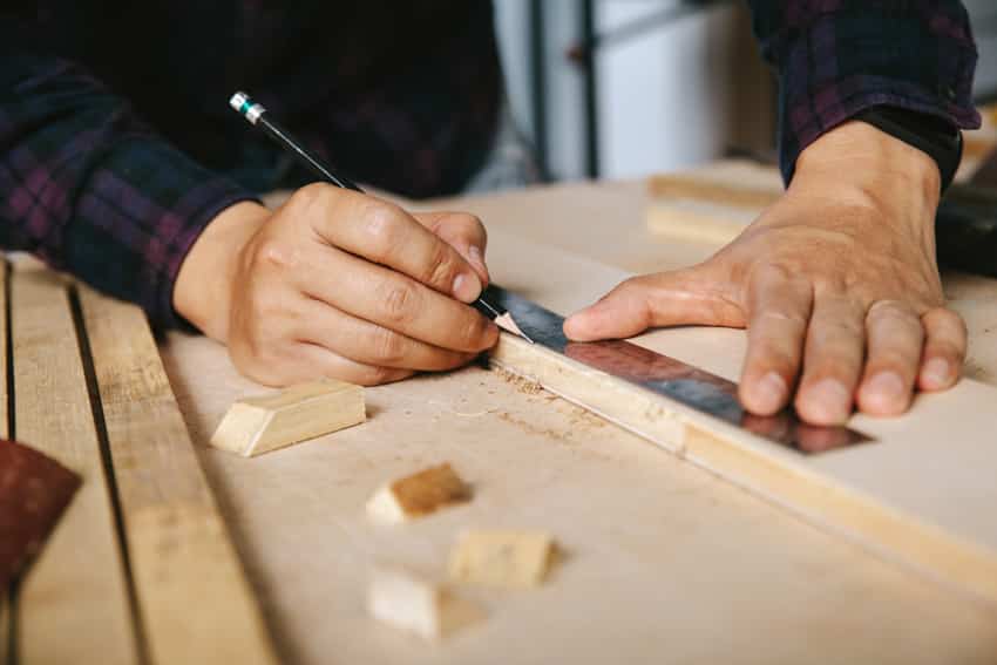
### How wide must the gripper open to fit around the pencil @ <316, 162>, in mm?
7

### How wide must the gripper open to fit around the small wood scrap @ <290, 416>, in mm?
20

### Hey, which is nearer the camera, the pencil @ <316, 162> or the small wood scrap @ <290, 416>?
small wood scrap

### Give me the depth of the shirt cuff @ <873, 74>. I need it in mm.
664

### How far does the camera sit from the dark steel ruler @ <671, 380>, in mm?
539

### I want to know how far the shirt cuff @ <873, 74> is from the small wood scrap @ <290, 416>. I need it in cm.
31.7

